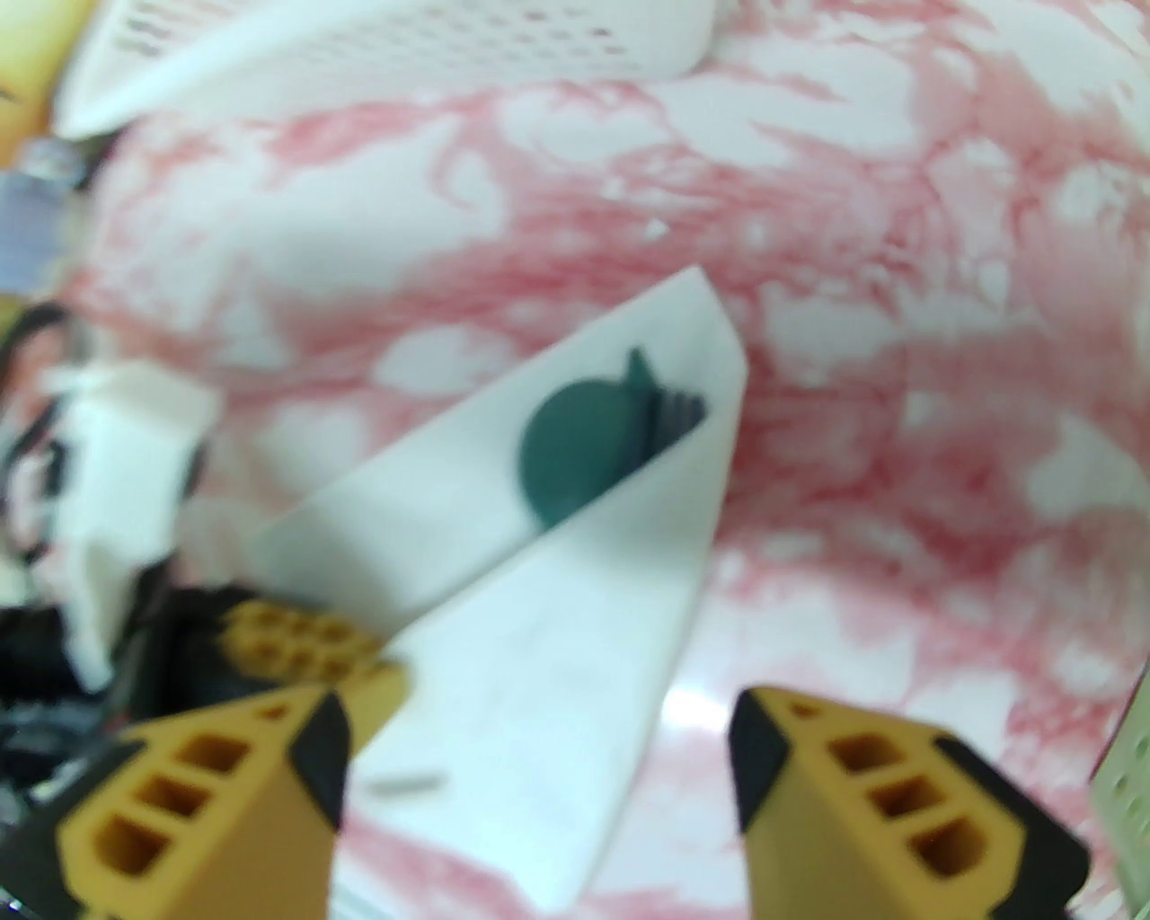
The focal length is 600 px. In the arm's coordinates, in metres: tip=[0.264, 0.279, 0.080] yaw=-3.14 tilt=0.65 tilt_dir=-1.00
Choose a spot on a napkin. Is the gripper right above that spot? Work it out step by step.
Napkin: at (556, 647)
Spot straight below the gripper: (656, 618)
Offset right in the image ≈ -0.031 m
Offset up in the image ≈ -0.012 m
Image right, in the arm's axes = (cos(yaw), sin(yaw)) = (cos(-3.14), sin(-3.14)) = (-1.000, -0.002)
Image up, in the arm's axes = (-sin(yaw), cos(yaw)) = (0.002, -1.000)
Move = offset right × image right + offset up × image up = -0.031 × (-1.000, -0.002) + (-0.012) × (0.002, -1.000) = (0.031, 0.012) m
Target = tip + move = (0.264, 0.279) + (0.031, 0.012) = (0.295, 0.291) m
Length of the move = √(0.031² + 0.012²) = 0.033 m
Lined up (within 0.02 m)? 0.033 ≥ 0.02, so no
